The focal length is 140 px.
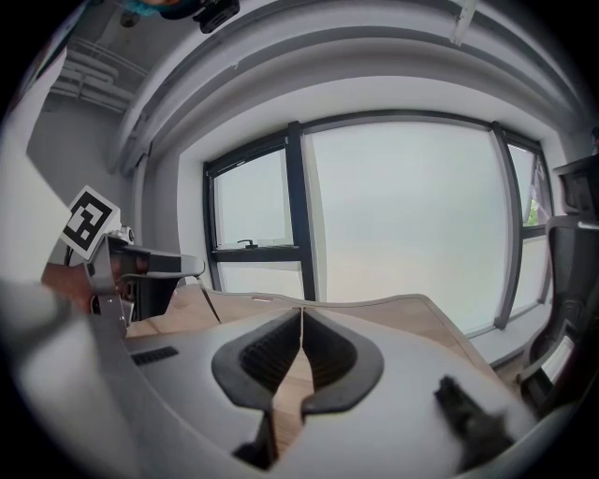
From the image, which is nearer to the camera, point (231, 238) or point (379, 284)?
point (379, 284)

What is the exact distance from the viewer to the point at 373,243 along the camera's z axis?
821 millimetres

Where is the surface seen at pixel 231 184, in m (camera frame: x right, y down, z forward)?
(-0.606, -0.462, 1.101)

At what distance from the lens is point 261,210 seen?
1.039 metres

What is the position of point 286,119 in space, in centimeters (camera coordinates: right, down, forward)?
(-10.3, -80.1, 78.2)

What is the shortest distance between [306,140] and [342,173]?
1.179ft

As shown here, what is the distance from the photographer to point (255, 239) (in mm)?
1081

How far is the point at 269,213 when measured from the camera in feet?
3.359

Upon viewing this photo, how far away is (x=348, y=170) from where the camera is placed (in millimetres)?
836

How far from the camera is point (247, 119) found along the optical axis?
0.717 meters

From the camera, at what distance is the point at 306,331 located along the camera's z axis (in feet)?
0.312

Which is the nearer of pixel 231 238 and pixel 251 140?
pixel 251 140

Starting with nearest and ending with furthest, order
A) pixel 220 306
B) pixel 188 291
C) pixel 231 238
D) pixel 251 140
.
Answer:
pixel 220 306
pixel 188 291
pixel 251 140
pixel 231 238

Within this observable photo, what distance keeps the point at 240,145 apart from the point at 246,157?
0.150 meters

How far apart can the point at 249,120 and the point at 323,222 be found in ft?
2.755

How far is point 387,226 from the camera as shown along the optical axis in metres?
0.788

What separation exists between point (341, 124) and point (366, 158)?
30.4 cm

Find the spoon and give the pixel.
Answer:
[211, 304]
